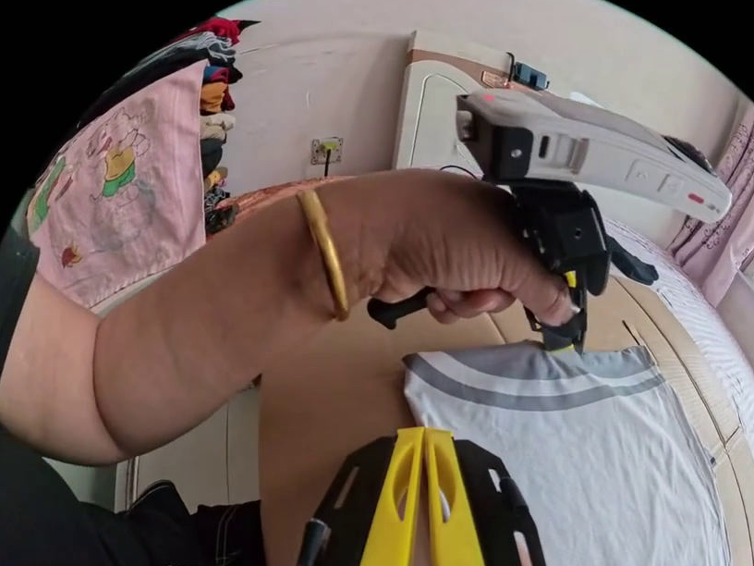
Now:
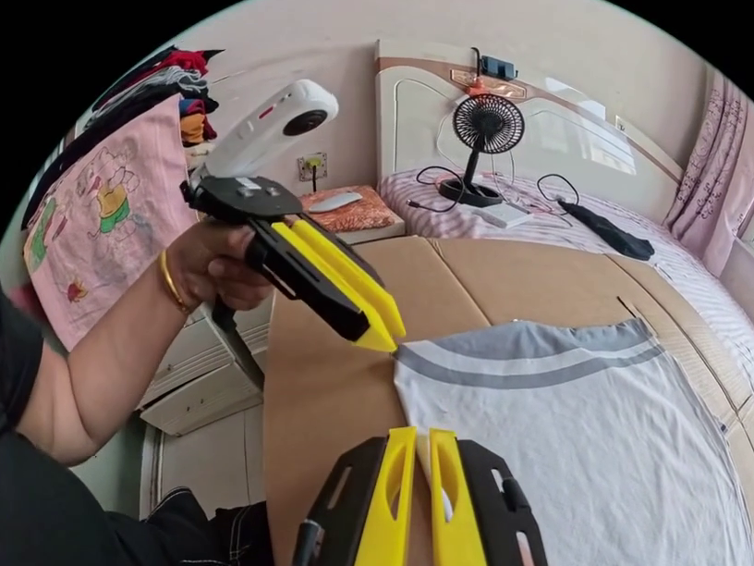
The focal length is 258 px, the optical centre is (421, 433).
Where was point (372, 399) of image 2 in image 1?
[381, 406]
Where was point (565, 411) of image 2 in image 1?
[572, 437]
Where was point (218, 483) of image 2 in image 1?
[197, 468]
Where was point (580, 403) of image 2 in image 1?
[587, 430]
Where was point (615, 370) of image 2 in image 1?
[620, 398]
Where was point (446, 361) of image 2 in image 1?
[460, 375]
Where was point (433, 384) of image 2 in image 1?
[446, 399]
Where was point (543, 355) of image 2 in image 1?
[556, 378]
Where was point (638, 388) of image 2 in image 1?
[639, 418]
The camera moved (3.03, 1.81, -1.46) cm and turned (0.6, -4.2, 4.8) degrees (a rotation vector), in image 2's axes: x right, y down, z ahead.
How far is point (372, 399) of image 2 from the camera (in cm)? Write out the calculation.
In image 1: (381, 406)
Lens distortion: small
With the camera's turn undone = (381, 406) rotated by (-0.6, 4.2, -4.8) degrees = (398, 412)
Disparity in x = 398 - 372 = 26 px
Pixels from centre = 398 - 421 = -23 px
Depth = (focal length * move right - pixels from centre * move ahead) / disparity = (258 * 3.03 - (-23) * (-1.46)) / 26 = (781.74 - 33.58) / 26 = 748.16 / 26 = 28.8 cm
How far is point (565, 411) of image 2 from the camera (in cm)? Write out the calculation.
In image 1: (572, 437)
Lens distortion: too large to triangulate
Depth: about 28.0 cm
